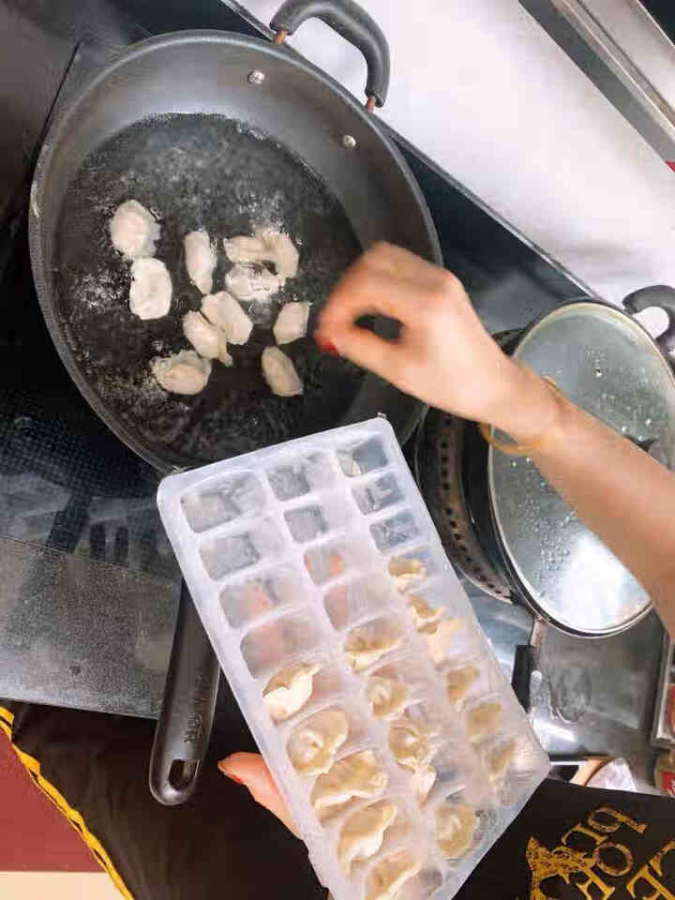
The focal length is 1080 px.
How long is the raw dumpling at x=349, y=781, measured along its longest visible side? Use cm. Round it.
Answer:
5cm or so.
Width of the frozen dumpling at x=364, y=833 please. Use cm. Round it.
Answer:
It's about 3cm across.
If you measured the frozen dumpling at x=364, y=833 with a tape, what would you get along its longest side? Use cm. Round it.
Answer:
Around 5cm, longest side.
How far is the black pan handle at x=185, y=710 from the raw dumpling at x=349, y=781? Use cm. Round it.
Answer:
12cm
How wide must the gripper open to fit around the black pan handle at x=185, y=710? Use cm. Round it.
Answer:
I'd estimate 4cm.
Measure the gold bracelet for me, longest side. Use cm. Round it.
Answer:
That's around 7cm.
